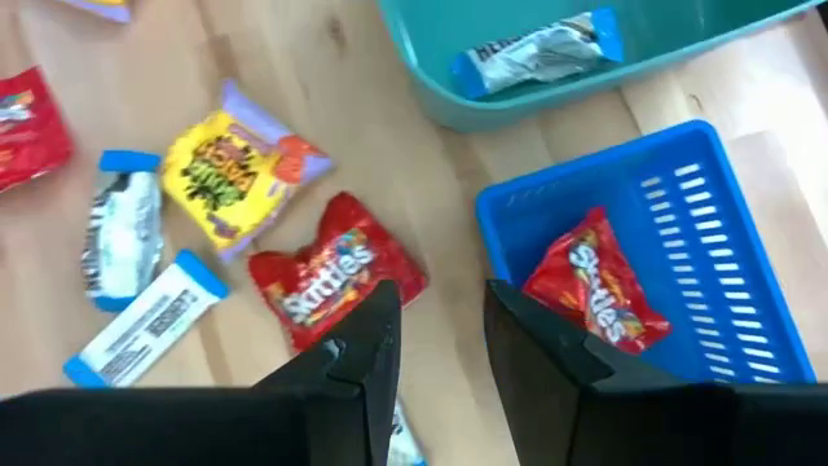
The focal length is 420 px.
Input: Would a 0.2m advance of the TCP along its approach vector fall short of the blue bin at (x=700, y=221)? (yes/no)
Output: no
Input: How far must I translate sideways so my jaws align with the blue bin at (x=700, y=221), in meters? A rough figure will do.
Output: right: 0.13m
